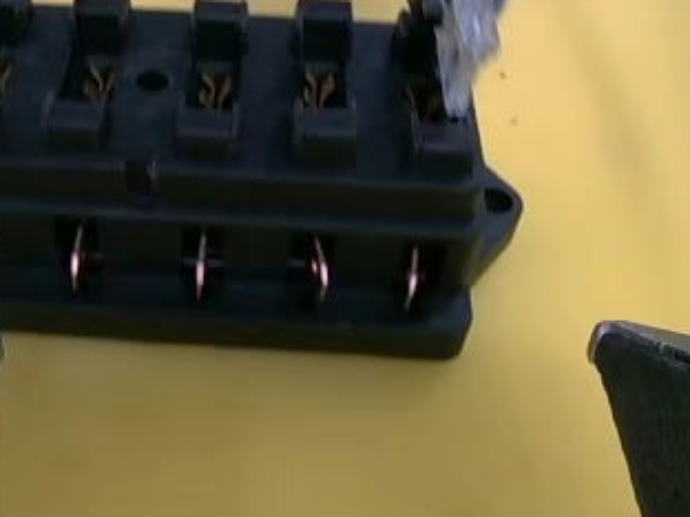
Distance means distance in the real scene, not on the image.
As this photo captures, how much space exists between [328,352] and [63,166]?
4.7 cm

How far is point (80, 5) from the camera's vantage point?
12.4 cm

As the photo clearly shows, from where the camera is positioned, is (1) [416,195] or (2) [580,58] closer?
(1) [416,195]

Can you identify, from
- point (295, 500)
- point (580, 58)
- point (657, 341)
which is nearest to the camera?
point (657, 341)

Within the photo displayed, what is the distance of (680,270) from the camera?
14.5cm

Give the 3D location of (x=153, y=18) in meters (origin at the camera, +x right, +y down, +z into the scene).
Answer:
(-0.029, -0.036, 0.130)

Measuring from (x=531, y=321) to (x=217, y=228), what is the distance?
0.05 meters

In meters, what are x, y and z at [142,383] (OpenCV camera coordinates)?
(-0.029, 0.018, 0.123)

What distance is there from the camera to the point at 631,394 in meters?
0.10

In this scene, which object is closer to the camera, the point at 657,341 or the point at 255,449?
the point at 657,341

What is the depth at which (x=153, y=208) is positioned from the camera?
11.5 centimetres

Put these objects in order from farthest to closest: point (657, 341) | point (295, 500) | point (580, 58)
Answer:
point (580, 58) > point (295, 500) > point (657, 341)

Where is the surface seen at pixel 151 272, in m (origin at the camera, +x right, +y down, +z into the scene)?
(-0.028, 0.002, 0.123)

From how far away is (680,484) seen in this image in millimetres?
88

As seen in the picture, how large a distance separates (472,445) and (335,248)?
1.28 inches

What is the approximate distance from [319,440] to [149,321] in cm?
2.9

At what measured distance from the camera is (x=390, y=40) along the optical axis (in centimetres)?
13.2

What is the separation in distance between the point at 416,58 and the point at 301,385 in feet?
0.16

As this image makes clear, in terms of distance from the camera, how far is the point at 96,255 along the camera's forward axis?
4.74 inches

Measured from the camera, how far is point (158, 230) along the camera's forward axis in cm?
11.6

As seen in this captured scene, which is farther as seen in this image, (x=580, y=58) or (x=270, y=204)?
(x=580, y=58)

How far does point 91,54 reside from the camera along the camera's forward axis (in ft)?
0.41
